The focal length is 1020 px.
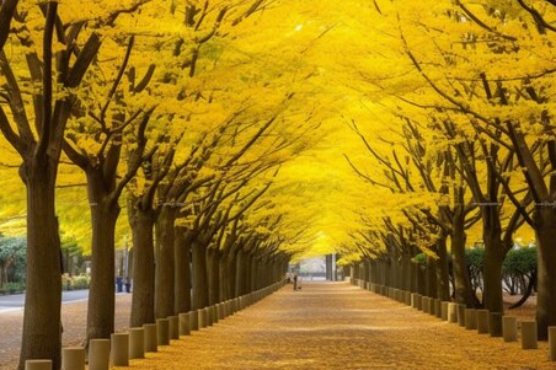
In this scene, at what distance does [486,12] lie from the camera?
17.4 metres

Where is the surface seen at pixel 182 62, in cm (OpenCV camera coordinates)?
(-161, -208, 1736)

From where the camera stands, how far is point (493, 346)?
78.0 feet

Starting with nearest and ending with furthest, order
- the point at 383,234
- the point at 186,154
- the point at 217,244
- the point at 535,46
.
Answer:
the point at 535,46 → the point at 186,154 → the point at 217,244 → the point at 383,234

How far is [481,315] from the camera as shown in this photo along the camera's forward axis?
28531mm

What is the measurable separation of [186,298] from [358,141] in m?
9.81

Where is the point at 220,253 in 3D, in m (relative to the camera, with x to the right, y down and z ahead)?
(-2.58, 3.11, 46.24)

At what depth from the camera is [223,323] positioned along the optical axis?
3675 cm

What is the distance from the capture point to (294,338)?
27333 millimetres

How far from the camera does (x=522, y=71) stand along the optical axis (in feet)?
47.1

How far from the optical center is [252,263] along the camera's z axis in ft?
229

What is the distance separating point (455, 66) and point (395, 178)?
19.0 metres

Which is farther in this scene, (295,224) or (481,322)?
(295,224)

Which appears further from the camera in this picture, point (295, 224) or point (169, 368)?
point (295, 224)

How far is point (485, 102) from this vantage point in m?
19.1

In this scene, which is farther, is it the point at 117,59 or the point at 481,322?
the point at 481,322

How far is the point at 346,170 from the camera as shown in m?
42.7

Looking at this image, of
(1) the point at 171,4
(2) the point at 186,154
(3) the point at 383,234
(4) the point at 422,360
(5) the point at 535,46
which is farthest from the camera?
(3) the point at 383,234

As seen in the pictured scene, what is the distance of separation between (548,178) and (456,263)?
5.63m

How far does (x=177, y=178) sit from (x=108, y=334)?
23.8 feet

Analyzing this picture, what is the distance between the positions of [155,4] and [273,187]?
27.8 metres

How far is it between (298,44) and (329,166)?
2161 cm

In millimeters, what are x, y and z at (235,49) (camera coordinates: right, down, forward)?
(-780, -2488, 18910)
